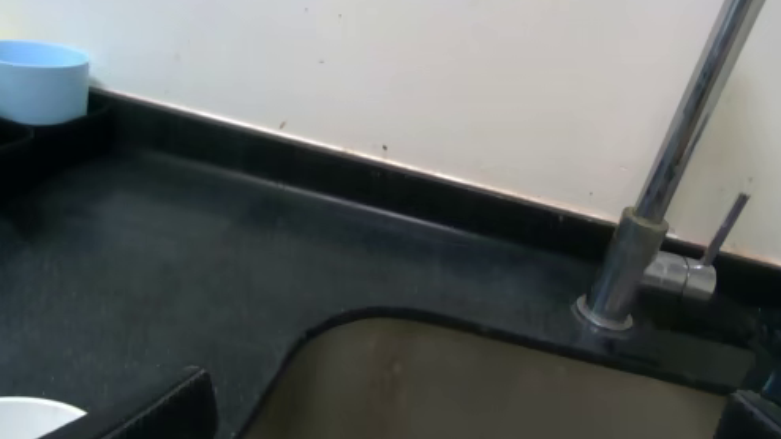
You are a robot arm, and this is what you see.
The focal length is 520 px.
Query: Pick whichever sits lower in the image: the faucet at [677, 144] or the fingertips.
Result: The fingertips.
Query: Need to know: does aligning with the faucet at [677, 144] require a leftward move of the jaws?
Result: no
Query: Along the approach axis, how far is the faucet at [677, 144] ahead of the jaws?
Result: 27.6 cm forward.
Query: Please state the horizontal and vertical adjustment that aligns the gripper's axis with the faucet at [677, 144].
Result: 14.3 cm right, 4.6 cm down.
